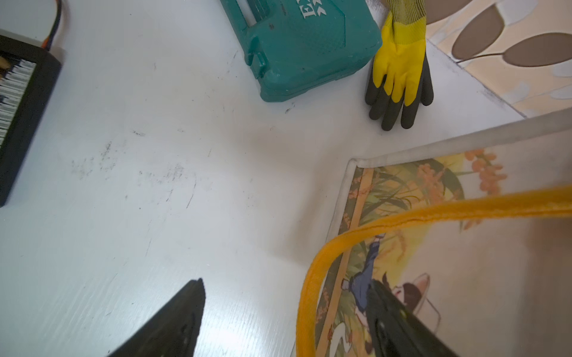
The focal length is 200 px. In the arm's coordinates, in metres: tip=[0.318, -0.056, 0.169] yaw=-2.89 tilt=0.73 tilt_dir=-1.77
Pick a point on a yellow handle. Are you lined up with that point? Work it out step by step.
Yellow handle: at (312, 277)
Where the gripper would land if lowered vertically: (238, 245)
Gap right in the picture ≈ 0.051 m
Gap up in the picture ≈ -0.017 m
Picture right, in the arm's axes = (cos(yaw), sin(yaw)) = (cos(-2.89), sin(-2.89)) = (-0.969, -0.249)
Picture up, in the arm's axes = (-sin(yaw), cos(yaw)) = (0.249, -0.969)
Move = gap right × picture right + gap up × picture up = 0.051 × (-0.969, -0.249) + (-0.017) × (0.249, -0.969) = (-0.054, 0.004) m
Goal = tip + move = (0.318, -0.056) + (-0.054, 0.004) = (0.264, -0.052) m
Distance to move = √((-0.054)² + 0.004²) = 0.054 m
Lined up (within 0.02 m)? 0.054 ≥ 0.02, so no
